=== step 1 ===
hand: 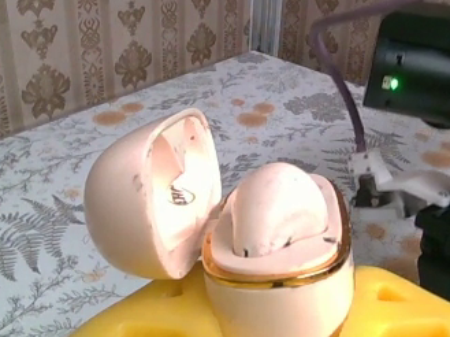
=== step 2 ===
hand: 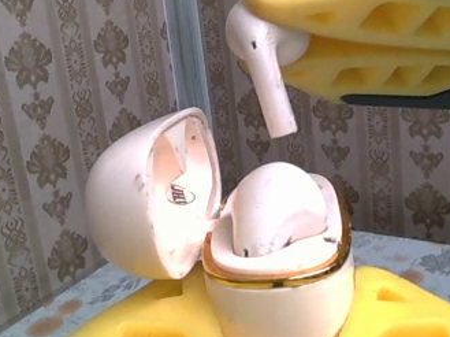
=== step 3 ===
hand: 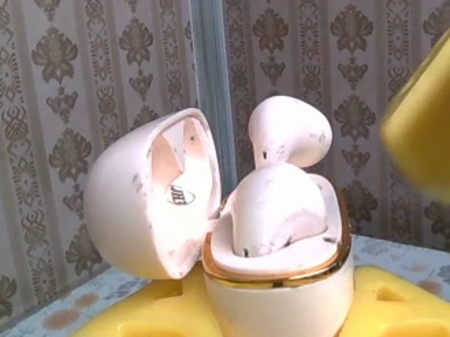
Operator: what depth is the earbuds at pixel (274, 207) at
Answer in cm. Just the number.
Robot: 8.6
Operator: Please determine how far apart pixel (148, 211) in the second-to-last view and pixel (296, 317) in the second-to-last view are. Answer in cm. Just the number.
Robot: 2.3
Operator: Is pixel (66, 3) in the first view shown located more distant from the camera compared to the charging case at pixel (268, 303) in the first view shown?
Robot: yep
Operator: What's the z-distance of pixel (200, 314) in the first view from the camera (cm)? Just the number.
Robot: 7.5
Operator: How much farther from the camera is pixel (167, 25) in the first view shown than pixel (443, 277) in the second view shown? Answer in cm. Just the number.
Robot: 18.0
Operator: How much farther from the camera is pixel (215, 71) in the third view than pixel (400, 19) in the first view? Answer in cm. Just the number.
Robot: 60.9
